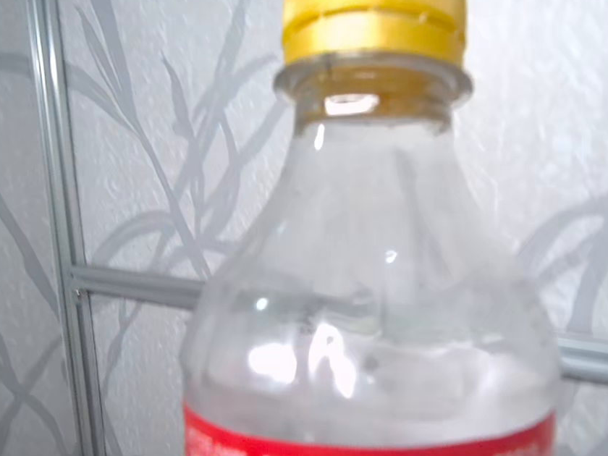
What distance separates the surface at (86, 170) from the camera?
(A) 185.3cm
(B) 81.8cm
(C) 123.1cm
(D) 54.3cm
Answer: B
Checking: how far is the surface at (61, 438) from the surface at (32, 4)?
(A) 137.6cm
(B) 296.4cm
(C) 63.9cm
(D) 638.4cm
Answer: C
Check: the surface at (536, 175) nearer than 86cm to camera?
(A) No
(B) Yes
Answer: B
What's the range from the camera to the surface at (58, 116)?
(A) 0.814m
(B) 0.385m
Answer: A
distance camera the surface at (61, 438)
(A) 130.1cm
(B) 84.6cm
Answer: B
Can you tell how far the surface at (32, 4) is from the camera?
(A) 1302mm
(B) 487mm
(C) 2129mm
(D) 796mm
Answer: D
